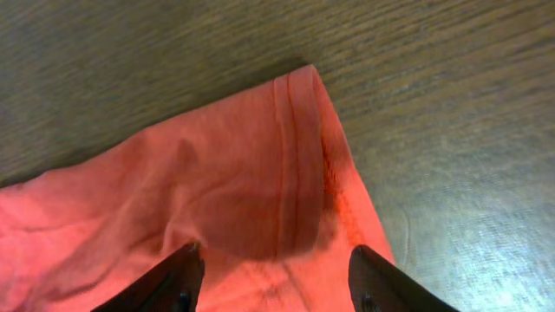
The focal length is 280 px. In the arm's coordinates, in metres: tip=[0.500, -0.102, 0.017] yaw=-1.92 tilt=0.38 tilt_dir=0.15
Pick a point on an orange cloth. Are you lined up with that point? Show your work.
Orange cloth: at (234, 178)
Where the gripper would land: (282, 240)
Offset right in the image ≈ -0.019 m
Offset up in the image ≈ 0.023 m
Image right, in the arm's axes = (cos(yaw), sin(yaw)) = (cos(-1.92), sin(-1.92)) = (-0.342, -0.940)
Image up, in the arm's axes = (-sin(yaw), cos(yaw)) = (0.940, -0.342)
Move = offset right · image right + offset up · image up = -0.019 · (-0.342, -0.940) + 0.023 · (0.940, -0.342) = (0.028, 0.010) m
Goal = tip + move = (0.500, -0.102) + (0.028, 0.010) = (0.528, -0.092) m
Length of the move = √(0.028² + 0.010²) = 0.030 m
Lined up (within 0.02 m)? 0.030 ≥ 0.02, so no
